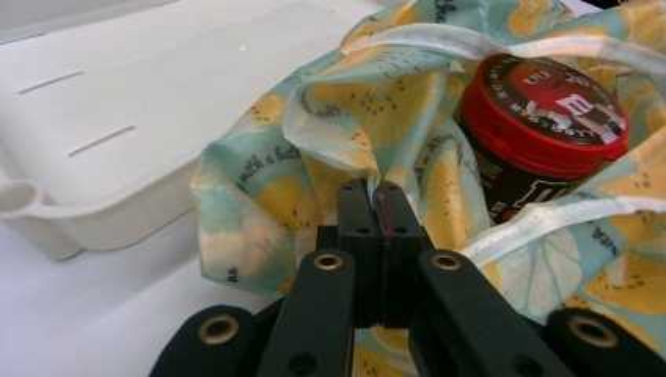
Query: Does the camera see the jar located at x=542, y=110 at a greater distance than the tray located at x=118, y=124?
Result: No
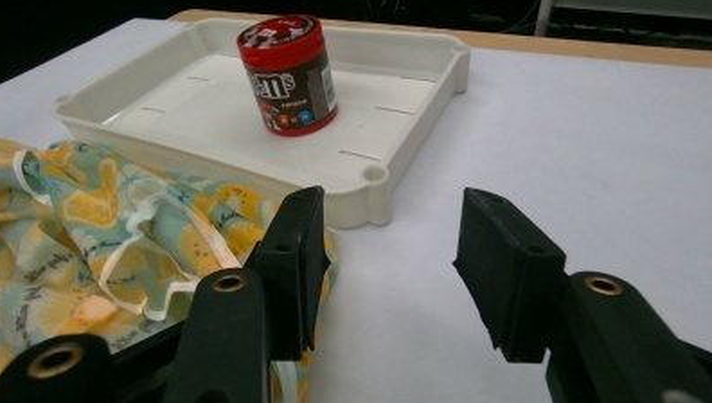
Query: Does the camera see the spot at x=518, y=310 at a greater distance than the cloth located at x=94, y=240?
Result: No
